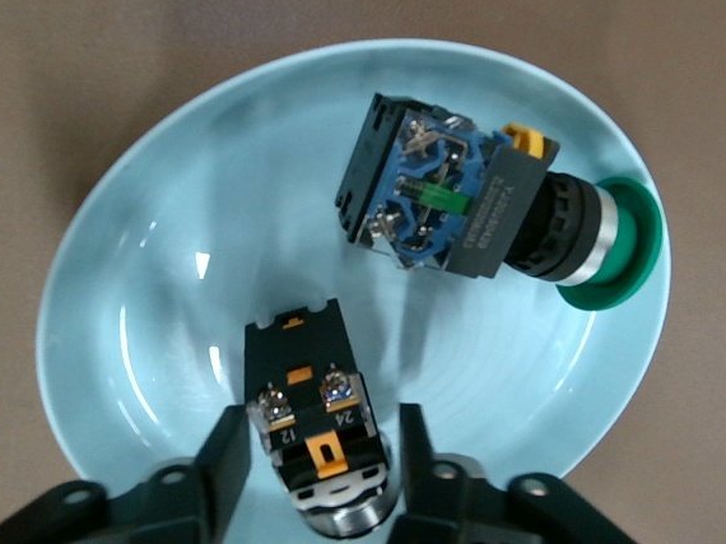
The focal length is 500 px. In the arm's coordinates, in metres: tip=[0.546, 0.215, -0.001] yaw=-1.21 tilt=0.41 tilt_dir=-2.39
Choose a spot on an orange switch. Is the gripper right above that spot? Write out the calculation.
Orange switch: pixel (330, 458)
Spot straight below the gripper: (324, 430)
Error right in the image ≈ -0.001 m
Error up in the image ≈ 0.023 m (measured parallel to the ground, though from here the point appears below the landing spot)
Image right, in the arm's axes = (cos(yaw), sin(yaw)) = (cos(-1.21), sin(-1.21)) = (0.353, -0.936)
Image up, in the arm's axes = (-sin(yaw), cos(yaw)) = (0.936, 0.353)
Move = error right * image right + error up * image up = -0.001 * (0.353, -0.936) + 0.023 * (0.936, 0.353) = (0.021, 0.009) m
Target = tip + move = (0.546, 0.215) + (0.021, 0.009) = (0.567, 0.224) m
Distance to move = sqrt(0.021^2 + 0.009^2) = 0.023 m
Lined up (within 0.02 m)? 0.023 >= 0.02, so no
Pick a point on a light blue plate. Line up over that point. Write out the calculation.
Light blue plate: pixel (136, 315)
Spot straight below the gripper: (324, 430)
Error right in the image ≈ -0.051 m
Error up in the image ≈ 0.048 m
Image right, in the arm's axes = (cos(yaw), sin(yaw)) = (cos(-1.21), sin(-1.21)) = (0.353, -0.936)
Image up, in the arm's axes = (-sin(yaw), cos(yaw)) = (0.936, 0.353)
Move = error right * image right + error up * image up = -0.051 * (0.353, -0.936) + 0.048 * (0.936, 0.353) = (0.027, 0.065) m
Target = tip + move = (0.546, 0.215) + (0.027, 0.065) = (0.573, 0.280) m
Distance to move = sqrt(0.027^2 + 0.065^2) = 0.070 m
Lined up to begin with (within 0.02 m)? 0.070 >= 0.02, so no
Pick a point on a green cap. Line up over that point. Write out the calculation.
Green cap: pixel (636, 246)
Spot straight below the gripper: (324, 430)
Error right in the image ≈ 0.082 m
Error up in the image ≈ 0.071 m
Image right, in the arm's axes = (cos(yaw), sin(yaw)) = (cos(-1.21), sin(-1.21)) = (0.353, -0.936)
Image up, in the arm's axes = (-sin(yaw), cos(yaw)) = (0.936, 0.353)
Move = error right * image right + error up * image up = 0.082 * (0.353, -0.936) + 0.071 * (0.936, 0.353) = (0.095, -0.052) m
Target = tip + move = (0.546, 0.215) + (0.095, -0.052) = (0.641, 0.163) m
Distance to move = sqrt(0.095^2 + (-0.052)^2) = 0.108 m
Lined up to begin with (within 0.02 m)? 0.108 >= 0.02, so no
